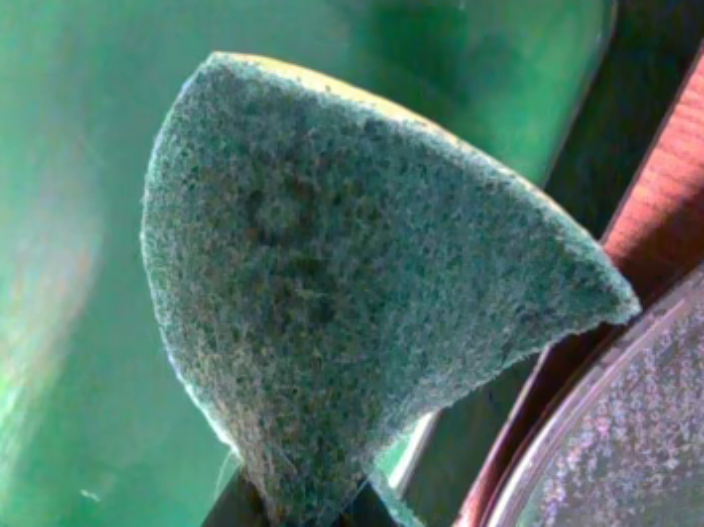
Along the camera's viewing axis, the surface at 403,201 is 7.8 centimeters out.
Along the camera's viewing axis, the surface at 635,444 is 19.8 centimeters out.
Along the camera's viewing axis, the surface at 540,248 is 8.2 centimeters out.
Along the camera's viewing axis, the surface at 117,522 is 22.2 centimeters out.
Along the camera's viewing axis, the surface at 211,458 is 21.1 centimeters out.
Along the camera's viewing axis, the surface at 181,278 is 8.1 centimeters out.
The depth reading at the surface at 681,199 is 17.7 centimeters.
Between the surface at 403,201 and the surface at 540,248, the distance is 1.9 centimeters.
